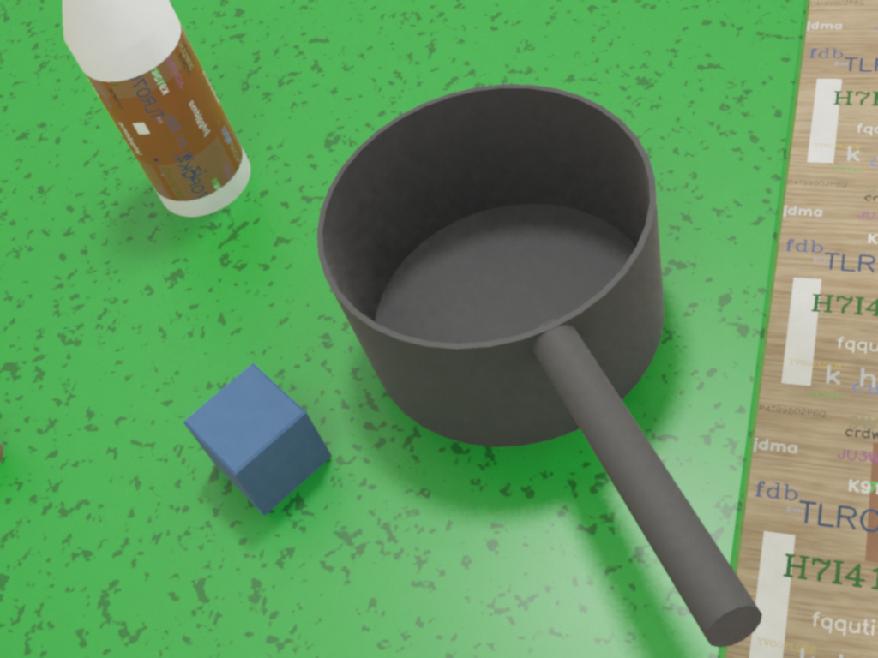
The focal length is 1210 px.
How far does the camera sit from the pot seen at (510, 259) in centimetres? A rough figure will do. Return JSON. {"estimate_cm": 69}
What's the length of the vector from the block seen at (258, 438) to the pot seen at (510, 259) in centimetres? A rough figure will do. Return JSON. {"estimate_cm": 18}
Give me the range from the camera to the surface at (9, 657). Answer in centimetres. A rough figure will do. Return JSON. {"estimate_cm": 62}
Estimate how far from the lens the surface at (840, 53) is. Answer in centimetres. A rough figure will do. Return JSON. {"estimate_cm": 163}
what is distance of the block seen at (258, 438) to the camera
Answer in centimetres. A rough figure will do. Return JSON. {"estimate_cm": 60}
